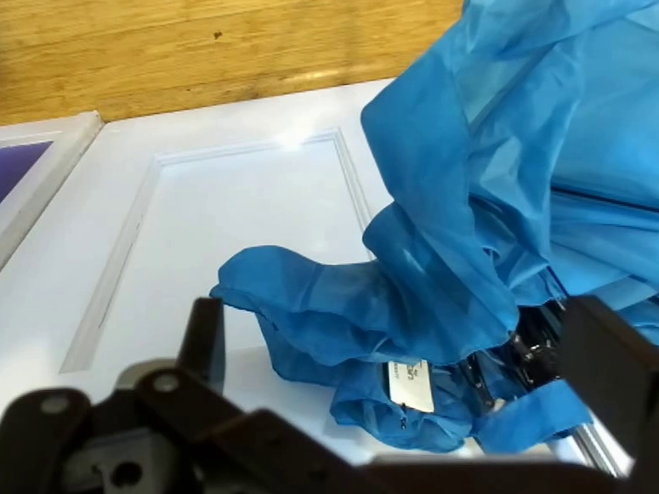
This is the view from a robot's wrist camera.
Is the spot at pixel [348, 211] more remote from the camera than the blue umbrella at pixel [517, 162]?
yes

Camera-to-white label at pixel [411, 387] range?
approximately 38.5 cm

Is the spot at pixel [570, 24] nearer than 57 cm to the camera or not?
yes

Is the spot at pixel [21, 77] nearer than 200 cm to the camera or not?
yes

What's the distance from my viewpoint to the spot at pixel [59, 106]?
approximately 117.0 cm

Report the depth value at the spot at pixel [232, 377].
approximately 45.9 cm

Depth of the spot at pixel [319, 16] from the viewer?
approximately 115.4 cm

How far does the white label at pixel [411, 387] sit from the spot at pixel [21, 77]?
approximately 106.1 cm

